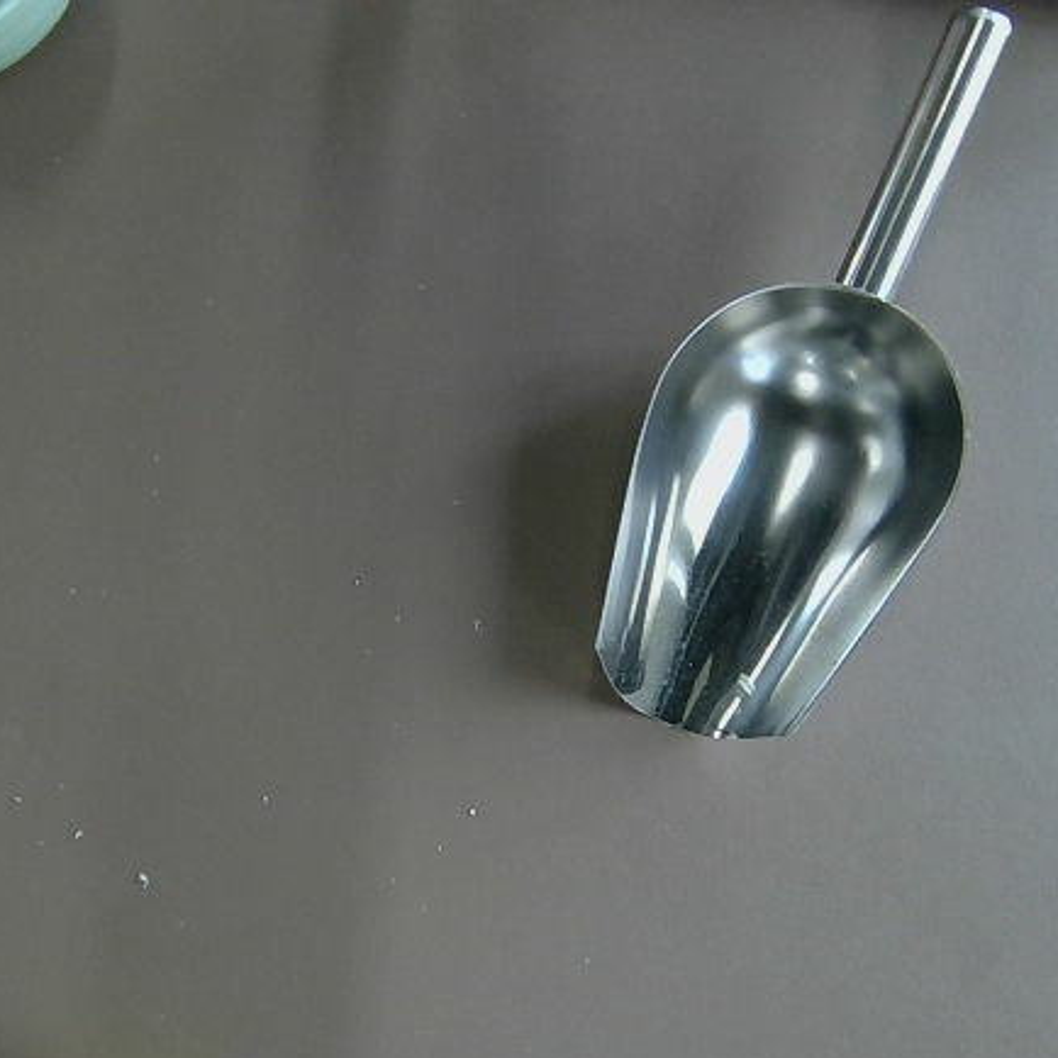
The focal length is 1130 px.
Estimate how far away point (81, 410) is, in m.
0.395
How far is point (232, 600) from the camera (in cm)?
38.8
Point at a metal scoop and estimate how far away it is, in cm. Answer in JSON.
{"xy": [786, 498], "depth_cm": 36.7}
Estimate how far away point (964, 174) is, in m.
0.393
